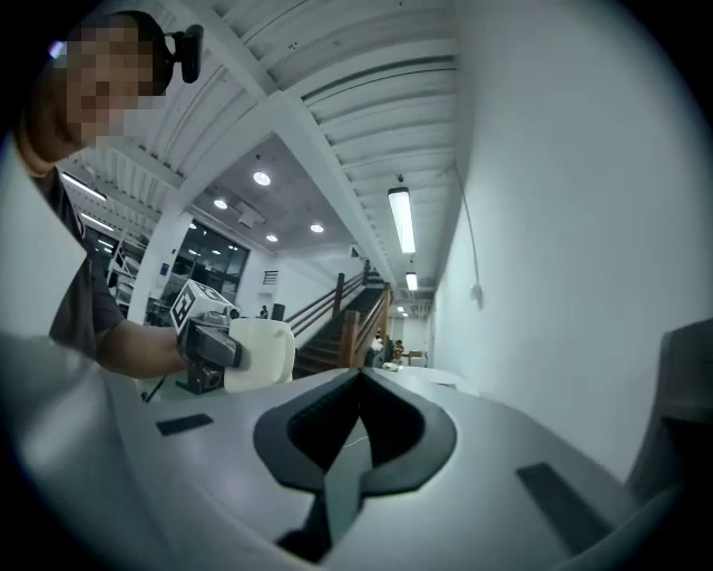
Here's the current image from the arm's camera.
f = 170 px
**Which one is more in the foreground, the spot at (394, 145) or the spot at (513, 313)?**
spot at (513, 313)

**Does the spot at (421, 310) appear deeper in the image than the spot at (280, 173)?**
yes

**If you measured straight from the spot at (384, 206) to the spot at (394, 145) with a ruler, what would you get (m)? Round it. Just the number.**
0.9

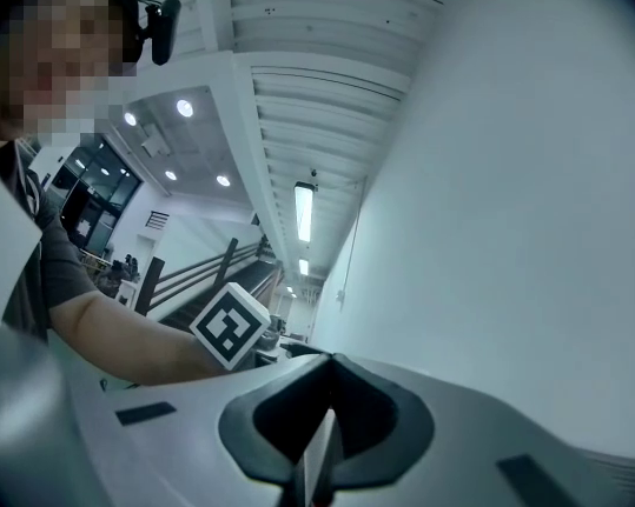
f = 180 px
**Which one is more in the foreground, the spot at (361, 169) or the spot at (430, 245)?**
spot at (430, 245)

**Does the spot at (430, 273) appear deeper in the image than the spot at (338, 168)?**
no

**If you measured straight from the spot at (183, 205) to the spot at (279, 138) with a ruler, what would you get (m)? Round it. Just the number.**
6.6

